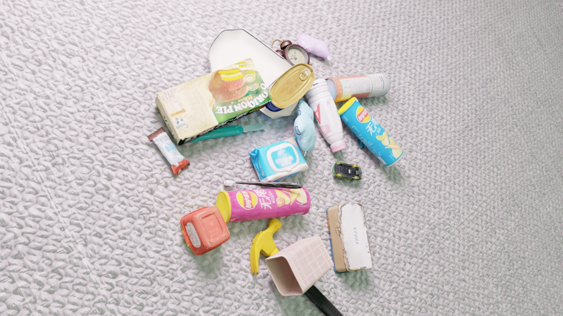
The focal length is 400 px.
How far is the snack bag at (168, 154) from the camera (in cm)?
86.5
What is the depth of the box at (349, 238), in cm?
101.5
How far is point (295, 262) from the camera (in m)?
0.831
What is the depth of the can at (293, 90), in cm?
100.0
